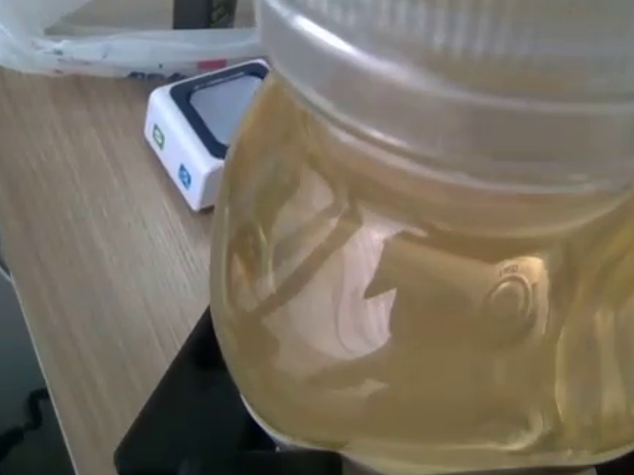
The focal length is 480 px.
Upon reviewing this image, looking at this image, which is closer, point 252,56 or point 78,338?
point 78,338

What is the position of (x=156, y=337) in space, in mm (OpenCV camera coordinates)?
(-112, 71, 353)

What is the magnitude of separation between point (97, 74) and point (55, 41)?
0.132 ft

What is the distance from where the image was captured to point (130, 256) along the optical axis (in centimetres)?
38.0

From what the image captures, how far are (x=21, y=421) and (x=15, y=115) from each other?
0.680 meters

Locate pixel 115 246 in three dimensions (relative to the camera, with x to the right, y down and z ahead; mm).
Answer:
(-150, 7, 381)

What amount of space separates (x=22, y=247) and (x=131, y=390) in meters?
0.129

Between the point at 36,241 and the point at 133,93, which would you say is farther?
the point at 133,93

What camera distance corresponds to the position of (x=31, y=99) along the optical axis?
432mm

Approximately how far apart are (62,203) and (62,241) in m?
0.034

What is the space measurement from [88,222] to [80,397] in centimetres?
13.3

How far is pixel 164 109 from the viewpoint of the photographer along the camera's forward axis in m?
0.394

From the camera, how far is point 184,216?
0.412 m

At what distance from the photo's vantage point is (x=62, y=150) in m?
0.413

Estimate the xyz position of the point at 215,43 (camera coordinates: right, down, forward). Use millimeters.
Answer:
(-90, -175, 447)

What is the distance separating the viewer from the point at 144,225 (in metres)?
0.397

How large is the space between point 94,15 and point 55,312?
11.76 inches

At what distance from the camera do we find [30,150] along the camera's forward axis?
1.326ft

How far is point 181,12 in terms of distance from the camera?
45.9 cm

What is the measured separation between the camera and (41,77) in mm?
448
